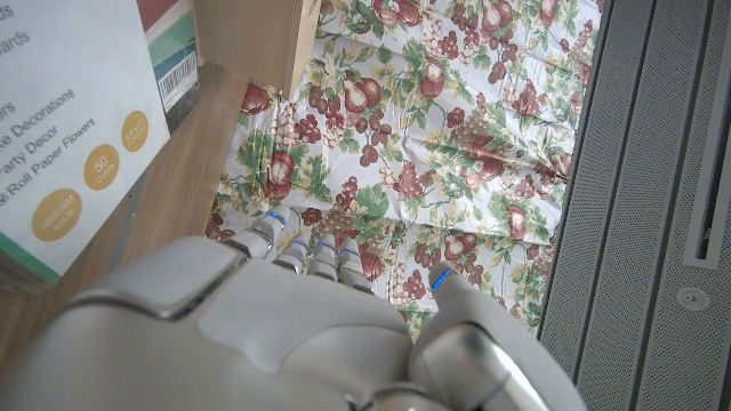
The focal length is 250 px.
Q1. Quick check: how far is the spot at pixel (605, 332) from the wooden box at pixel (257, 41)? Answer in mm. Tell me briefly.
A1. roughly 1598 millimeters

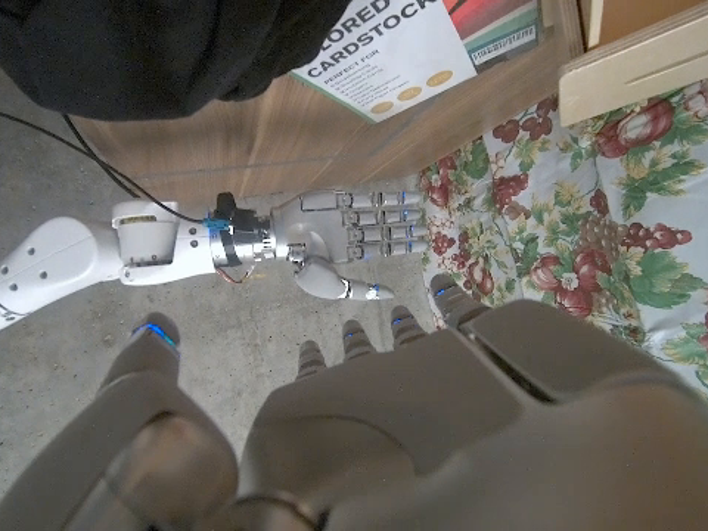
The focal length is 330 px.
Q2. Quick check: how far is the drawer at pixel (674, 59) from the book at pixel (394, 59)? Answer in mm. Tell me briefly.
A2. roughly 221 millimeters

